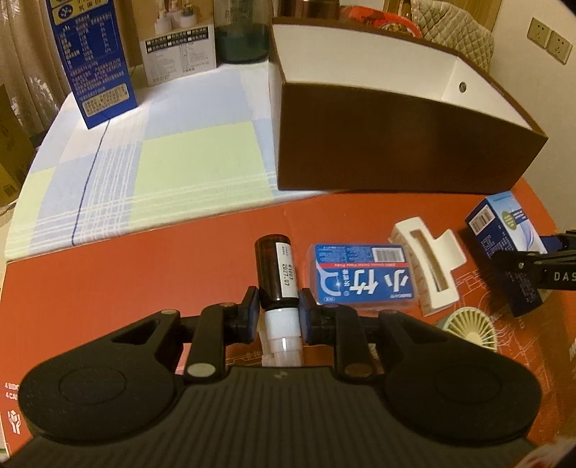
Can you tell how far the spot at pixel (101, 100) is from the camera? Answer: Measured from the camera, the spot at pixel (101, 100) is 302 millimetres away.
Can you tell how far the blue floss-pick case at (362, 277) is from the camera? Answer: Measured from the camera, the blue floss-pick case at (362, 277) is 188 millimetres away.
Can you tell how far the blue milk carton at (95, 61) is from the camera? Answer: Measured from the camera, the blue milk carton at (95, 61) is 250 millimetres away.
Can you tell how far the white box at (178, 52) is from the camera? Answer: Measured from the camera, the white box at (178, 52) is 364 millimetres away.
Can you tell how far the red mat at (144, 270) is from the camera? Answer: Measured from the camera, the red mat at (144, 270) is 215 millimetres away.
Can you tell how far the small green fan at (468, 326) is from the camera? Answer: Measured from the camera, the small green fan at (468, 326) is 161 millimetres away.
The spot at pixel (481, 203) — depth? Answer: The camera depth at the spot at pixel (481, 203) is 209 millimetres.
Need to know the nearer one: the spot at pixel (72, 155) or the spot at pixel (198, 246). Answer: Out of the spot at pixel (72, 155) and the spot at pixel (198, 246), closest to the camera is the spot at pixel (198, 246).
